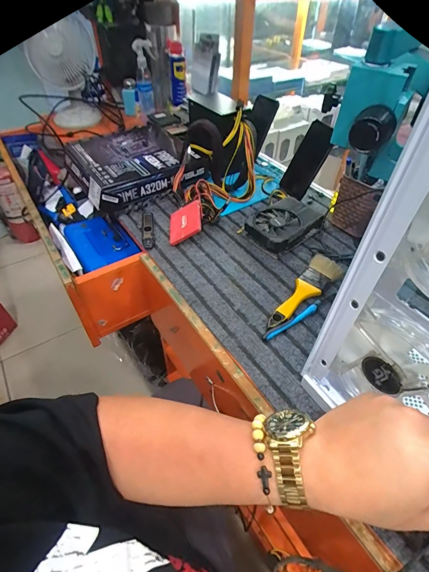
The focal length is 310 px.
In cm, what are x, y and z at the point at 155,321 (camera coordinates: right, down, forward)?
(-15.1, 9.1, 79.6)

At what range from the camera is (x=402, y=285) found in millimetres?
264

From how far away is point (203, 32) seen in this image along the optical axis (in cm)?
93.0

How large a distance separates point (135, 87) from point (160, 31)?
0.175 meters

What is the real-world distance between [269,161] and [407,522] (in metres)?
0.826

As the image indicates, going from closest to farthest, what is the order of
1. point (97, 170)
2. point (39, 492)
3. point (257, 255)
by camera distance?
point (39, 492) → point (257, 255) → point (97, 170)

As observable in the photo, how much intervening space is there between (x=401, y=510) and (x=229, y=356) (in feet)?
0.878

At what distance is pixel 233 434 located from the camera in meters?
0.289

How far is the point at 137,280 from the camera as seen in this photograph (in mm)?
669

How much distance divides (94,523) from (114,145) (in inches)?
31.77

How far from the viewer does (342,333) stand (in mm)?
321

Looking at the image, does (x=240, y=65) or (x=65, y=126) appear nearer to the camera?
(x=240, y=65)

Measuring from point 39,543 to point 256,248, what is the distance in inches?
20.38

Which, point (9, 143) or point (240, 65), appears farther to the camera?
point (9, 143)

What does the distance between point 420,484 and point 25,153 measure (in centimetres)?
134.6

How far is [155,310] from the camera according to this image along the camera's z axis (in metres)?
0.772

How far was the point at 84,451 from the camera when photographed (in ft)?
0.908

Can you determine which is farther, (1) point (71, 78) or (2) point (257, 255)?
(1) point (71, 78)

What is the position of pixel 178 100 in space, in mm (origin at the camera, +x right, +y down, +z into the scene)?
(-120, -613, 1036)

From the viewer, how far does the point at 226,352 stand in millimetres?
461

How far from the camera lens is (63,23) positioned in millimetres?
922

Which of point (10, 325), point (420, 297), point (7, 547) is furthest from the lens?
point (10, 325)

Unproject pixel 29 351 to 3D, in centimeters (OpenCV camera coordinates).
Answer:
(-80.8, 28.8, 137.0)
